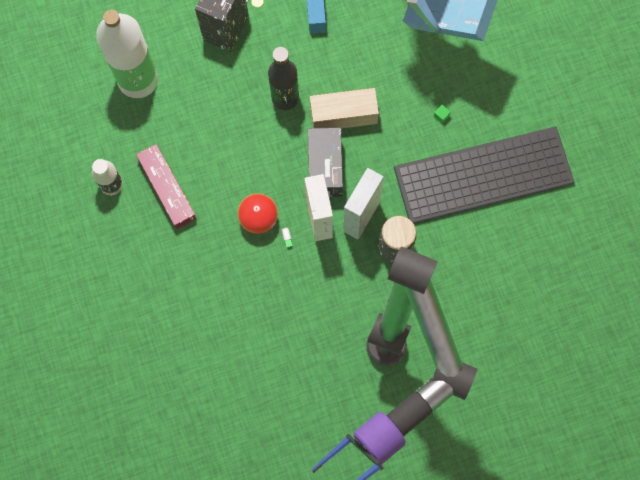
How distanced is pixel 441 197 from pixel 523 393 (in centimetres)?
43.6

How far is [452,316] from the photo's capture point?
7.713ft

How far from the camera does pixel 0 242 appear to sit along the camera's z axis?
2400 mm

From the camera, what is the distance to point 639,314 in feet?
7.701

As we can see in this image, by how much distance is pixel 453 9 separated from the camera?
2.267 m

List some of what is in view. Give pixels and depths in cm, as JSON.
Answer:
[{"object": "box", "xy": [362, 203], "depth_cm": 221.8}]

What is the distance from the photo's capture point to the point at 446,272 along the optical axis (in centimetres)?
237.4

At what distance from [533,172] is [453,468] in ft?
2.088

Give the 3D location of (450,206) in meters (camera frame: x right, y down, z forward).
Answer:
(0.272, -0.070, 2.391)

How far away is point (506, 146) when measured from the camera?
7.946 ft

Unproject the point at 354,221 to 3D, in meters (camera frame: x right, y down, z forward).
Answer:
(0.068, -0.037, 2.273)

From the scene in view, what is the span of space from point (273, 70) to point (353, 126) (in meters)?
0.241

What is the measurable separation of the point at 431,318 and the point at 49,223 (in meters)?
0.903

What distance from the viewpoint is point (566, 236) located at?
2390mm

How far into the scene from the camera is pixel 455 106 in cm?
246.3
